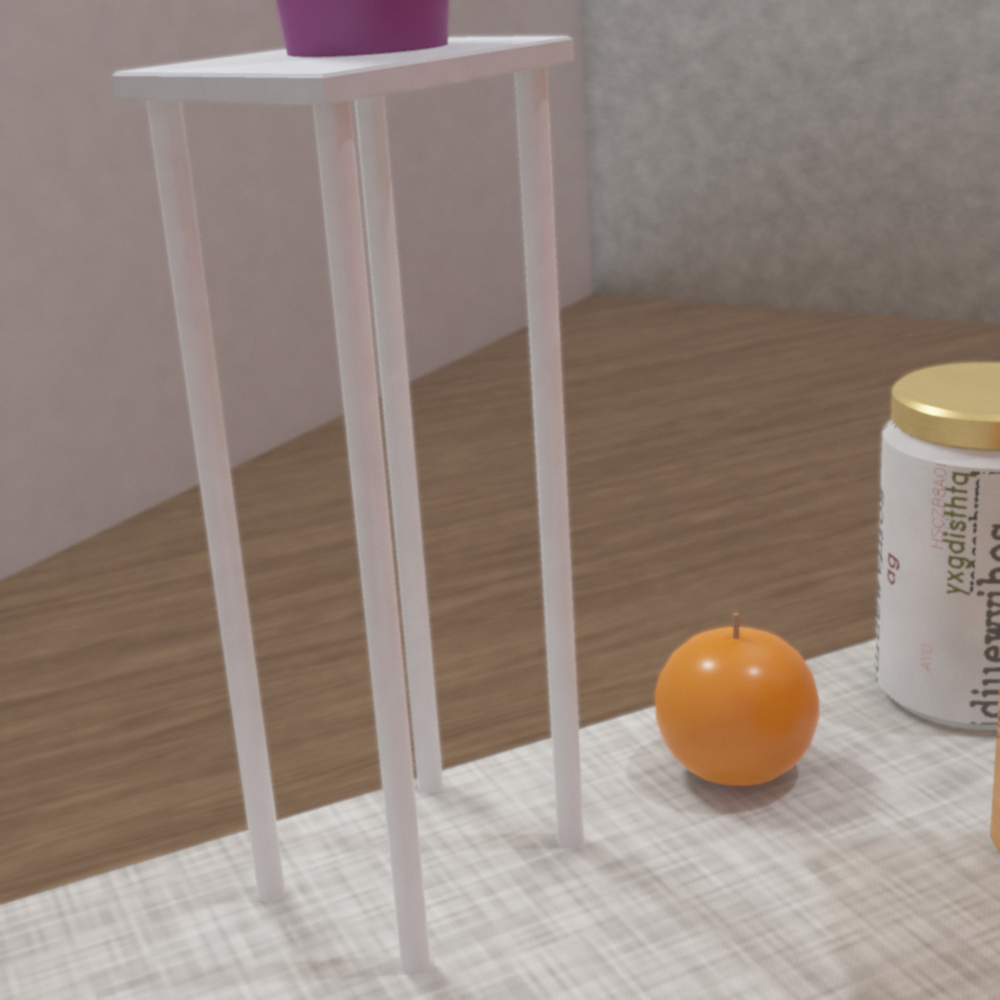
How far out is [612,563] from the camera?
261.0 centimetres

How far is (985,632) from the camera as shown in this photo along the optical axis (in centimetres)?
60.2

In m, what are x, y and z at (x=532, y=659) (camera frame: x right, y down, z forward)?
(0.049, 0.242, 2.286)

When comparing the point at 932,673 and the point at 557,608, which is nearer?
the point at 557,608

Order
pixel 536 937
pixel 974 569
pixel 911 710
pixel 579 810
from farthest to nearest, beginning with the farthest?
pixel 911 710, pixel 974 569, pixel 579 810, pixel 536 937

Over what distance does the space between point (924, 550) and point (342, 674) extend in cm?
174.1

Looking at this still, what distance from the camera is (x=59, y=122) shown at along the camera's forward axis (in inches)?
105.74

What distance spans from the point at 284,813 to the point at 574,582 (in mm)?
785

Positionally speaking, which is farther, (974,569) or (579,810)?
(974,569)

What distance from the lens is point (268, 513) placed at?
9.659ft

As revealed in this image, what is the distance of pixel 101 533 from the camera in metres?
2.897

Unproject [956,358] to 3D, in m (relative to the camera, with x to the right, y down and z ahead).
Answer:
(1.108, -0.343, 3.653)

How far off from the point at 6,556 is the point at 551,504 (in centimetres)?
238.2

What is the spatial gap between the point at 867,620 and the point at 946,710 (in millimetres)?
1767

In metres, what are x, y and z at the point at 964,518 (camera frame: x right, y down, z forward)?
(0.181, 0.007, 0.588)

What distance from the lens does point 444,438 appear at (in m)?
3.315

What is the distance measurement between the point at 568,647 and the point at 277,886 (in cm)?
13.6

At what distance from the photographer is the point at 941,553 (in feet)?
1.963

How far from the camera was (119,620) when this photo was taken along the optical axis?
2513mm

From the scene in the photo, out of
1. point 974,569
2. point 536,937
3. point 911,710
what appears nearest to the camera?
point 536,937

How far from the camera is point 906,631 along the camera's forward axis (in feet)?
2.043

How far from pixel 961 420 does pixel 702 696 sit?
0.479ft

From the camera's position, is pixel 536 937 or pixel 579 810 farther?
pixel 579 810
